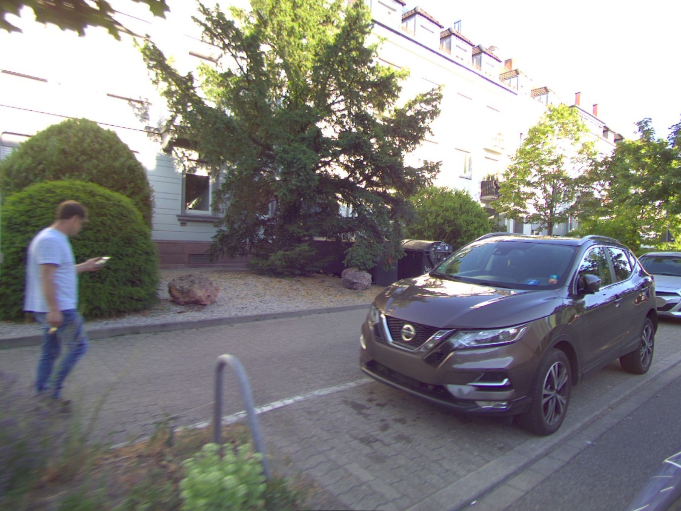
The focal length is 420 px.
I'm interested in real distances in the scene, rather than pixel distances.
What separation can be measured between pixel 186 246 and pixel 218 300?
640cm

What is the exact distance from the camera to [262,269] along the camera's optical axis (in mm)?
11370

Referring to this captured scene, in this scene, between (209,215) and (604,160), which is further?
(604,160)

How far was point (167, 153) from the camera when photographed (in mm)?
13349

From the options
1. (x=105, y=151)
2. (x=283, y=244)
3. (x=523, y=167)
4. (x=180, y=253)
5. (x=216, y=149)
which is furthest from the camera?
(x=523, y=167)

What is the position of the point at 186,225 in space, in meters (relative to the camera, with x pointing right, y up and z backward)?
(-5.07, 0.95, -13.86)

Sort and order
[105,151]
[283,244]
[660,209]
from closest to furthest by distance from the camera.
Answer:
[105,151] → [283,244] → [660,209]

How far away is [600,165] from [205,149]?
2013 centimetres

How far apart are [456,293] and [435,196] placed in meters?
13.5

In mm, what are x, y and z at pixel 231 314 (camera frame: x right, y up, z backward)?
(-1866, -960, -7214)

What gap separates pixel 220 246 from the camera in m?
12.9

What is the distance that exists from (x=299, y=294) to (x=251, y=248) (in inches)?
190

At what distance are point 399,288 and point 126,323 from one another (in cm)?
429

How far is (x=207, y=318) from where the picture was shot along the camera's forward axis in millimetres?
6738

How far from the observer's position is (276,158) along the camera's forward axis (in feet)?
28.1

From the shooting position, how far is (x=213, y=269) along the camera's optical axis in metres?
13.1

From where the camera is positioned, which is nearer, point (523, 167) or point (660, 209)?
point (523, 167)

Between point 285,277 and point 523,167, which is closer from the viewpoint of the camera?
point 285,277

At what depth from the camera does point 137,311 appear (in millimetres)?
6867

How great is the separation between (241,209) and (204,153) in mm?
1658

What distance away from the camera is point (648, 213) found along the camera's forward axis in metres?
29.9

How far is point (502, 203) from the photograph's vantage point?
2088 centimetres

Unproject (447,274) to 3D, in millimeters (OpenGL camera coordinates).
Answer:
(1150, -195, -4527)
